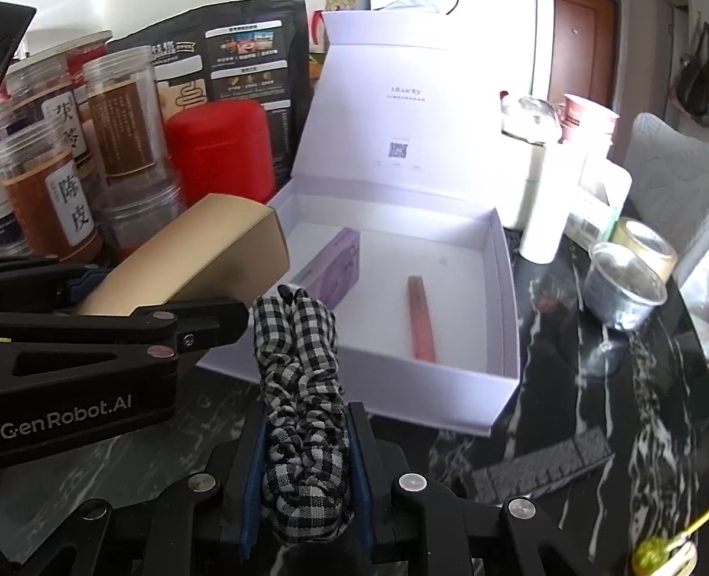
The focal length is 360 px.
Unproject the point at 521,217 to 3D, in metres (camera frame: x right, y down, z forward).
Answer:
(0.205, -0.087, 0.406)

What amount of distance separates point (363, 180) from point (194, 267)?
0.898 feet

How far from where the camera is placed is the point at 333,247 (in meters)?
0.285

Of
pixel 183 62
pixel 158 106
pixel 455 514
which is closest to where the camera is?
pixel 455 514

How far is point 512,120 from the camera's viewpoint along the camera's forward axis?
1.164 feet

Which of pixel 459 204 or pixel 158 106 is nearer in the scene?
pixel 158 106

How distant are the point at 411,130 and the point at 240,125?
18.6 cm

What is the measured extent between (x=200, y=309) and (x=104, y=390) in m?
0.060

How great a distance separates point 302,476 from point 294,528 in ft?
0.049

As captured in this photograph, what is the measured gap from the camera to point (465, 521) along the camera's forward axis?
0.065 m

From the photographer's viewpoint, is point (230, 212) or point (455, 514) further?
point (230, 212)

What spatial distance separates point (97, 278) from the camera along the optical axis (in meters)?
0.129

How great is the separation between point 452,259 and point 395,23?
308 mm

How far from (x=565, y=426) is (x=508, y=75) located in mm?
925

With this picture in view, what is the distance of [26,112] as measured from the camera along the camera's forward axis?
0.568ft

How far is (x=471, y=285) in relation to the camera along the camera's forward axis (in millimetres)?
335

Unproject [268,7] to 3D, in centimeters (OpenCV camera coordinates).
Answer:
(-8.4, -32.4, 31.8)

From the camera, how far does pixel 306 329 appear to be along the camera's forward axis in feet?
0.428

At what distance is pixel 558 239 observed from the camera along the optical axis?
1.202 feet

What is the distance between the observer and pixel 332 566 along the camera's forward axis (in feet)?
0.500

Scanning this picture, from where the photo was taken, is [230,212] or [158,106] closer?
[230,212]

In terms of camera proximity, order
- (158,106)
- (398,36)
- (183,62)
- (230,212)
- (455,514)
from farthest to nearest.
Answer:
(398,36) → (183,62) → (158,106) → (230,212) → (455,514)

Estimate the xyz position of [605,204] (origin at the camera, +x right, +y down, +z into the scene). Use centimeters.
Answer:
(31.3, -10.8, 36.5)
